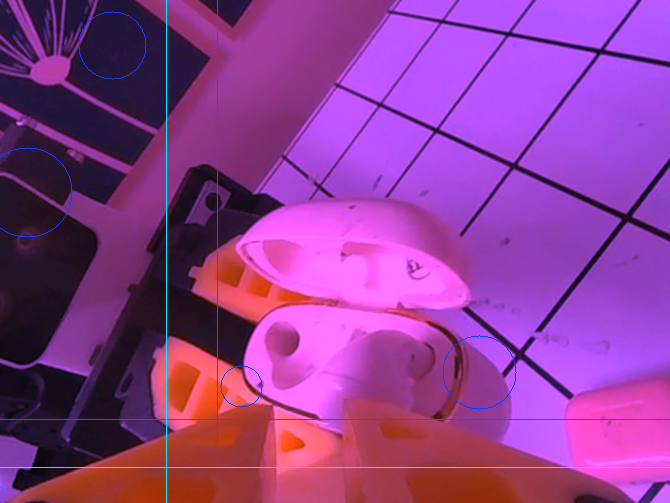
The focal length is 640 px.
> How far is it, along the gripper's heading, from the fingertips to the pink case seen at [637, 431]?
0.141 m or so.
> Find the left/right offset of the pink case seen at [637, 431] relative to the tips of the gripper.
0.153 m right or so.
